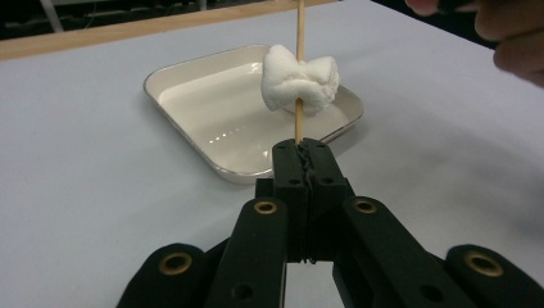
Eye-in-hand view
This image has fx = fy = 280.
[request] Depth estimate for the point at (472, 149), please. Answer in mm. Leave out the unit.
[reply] 248
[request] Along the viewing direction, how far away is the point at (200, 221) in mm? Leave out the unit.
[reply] 171
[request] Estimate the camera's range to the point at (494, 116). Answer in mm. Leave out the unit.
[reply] 290
